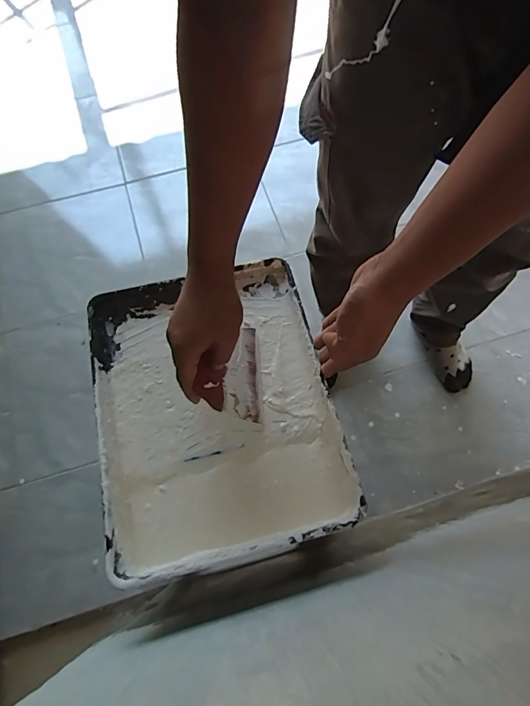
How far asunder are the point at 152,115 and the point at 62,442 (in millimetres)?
1038

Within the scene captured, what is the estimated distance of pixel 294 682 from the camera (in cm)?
22.1

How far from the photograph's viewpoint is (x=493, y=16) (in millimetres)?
341

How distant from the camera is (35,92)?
1.51 m

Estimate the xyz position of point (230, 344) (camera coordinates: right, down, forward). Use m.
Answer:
(-0.037, -0.009, 0.443)

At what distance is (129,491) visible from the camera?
1.609 ft

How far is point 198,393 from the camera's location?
1.506 feet

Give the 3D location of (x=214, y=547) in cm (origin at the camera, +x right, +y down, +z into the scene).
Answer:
(-5.8, 22.5, 47.1)

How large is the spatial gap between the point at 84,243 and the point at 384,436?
1010 mm

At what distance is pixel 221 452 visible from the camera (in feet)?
1.67

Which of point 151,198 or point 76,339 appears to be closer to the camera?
point 76,339

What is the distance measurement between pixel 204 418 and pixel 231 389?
61 millimetres

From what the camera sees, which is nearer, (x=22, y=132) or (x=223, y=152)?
(x=223, y=152)

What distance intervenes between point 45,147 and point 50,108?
0.20 metres

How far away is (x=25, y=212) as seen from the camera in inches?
47.17

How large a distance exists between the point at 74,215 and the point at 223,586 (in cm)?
108.2

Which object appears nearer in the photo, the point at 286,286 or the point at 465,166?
the point at 465,166

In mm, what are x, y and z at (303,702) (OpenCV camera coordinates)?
(18, 168, 196)

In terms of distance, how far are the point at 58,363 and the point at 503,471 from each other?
1.07 metres

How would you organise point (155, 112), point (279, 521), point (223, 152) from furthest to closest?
point (155, 112), point (279, 521), point (223, 152)

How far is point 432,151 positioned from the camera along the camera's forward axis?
53.2 centimetres

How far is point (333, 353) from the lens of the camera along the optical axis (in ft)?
1.36

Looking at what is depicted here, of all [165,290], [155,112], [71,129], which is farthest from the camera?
[71,129]
